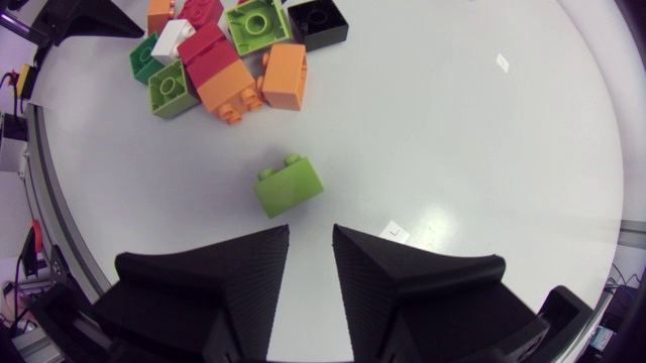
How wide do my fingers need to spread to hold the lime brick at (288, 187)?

Approximately 0.019 m.

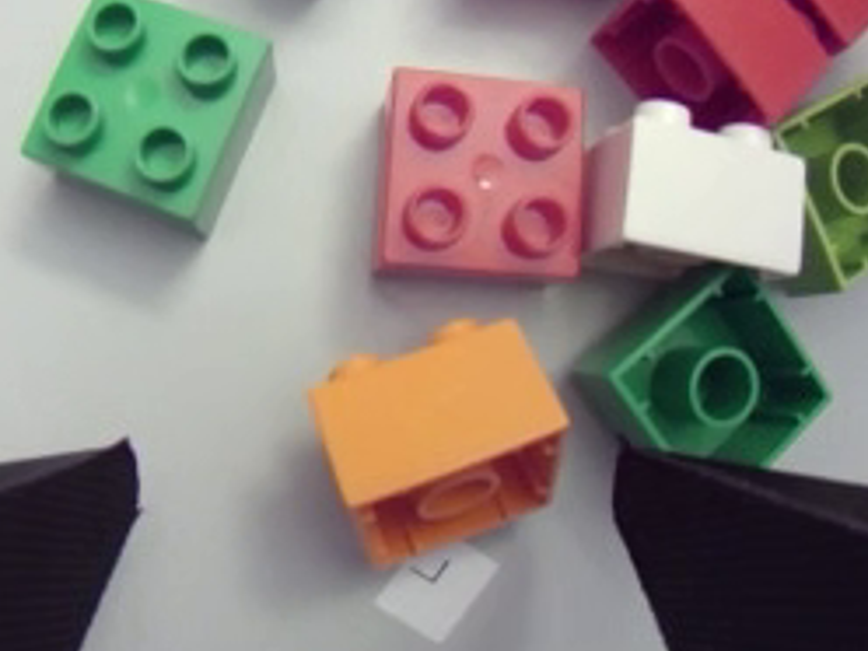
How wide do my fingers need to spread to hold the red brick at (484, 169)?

Approximately 0.032 m.

